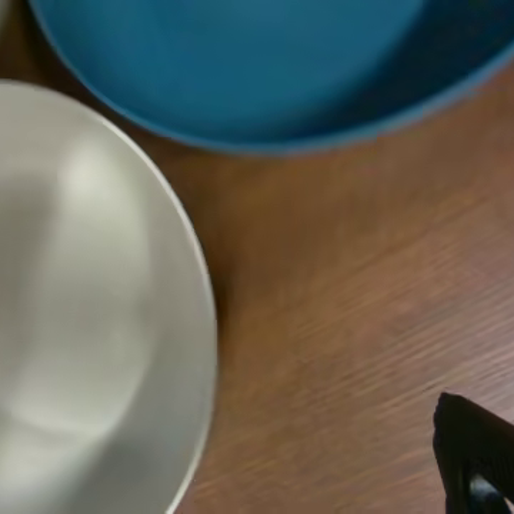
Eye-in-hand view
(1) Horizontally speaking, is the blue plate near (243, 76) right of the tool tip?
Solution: Yes
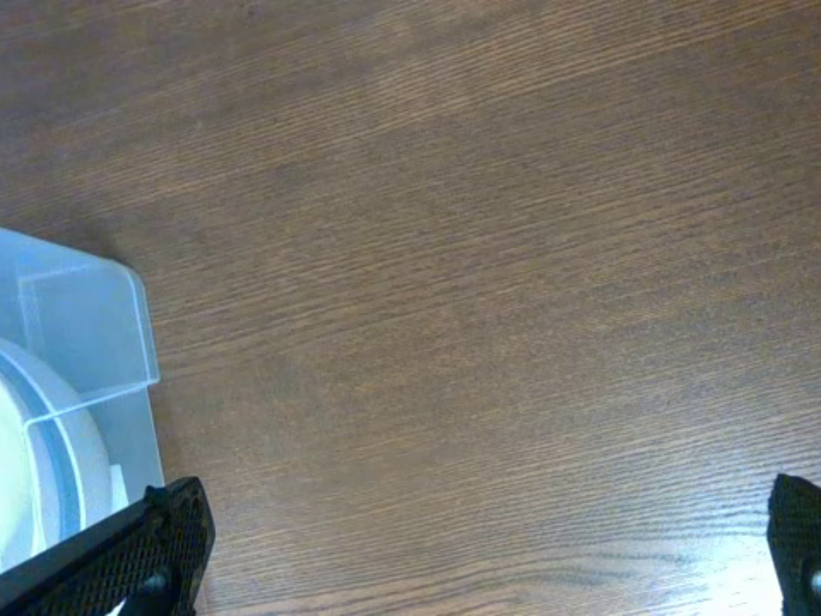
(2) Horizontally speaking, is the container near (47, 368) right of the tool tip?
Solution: No
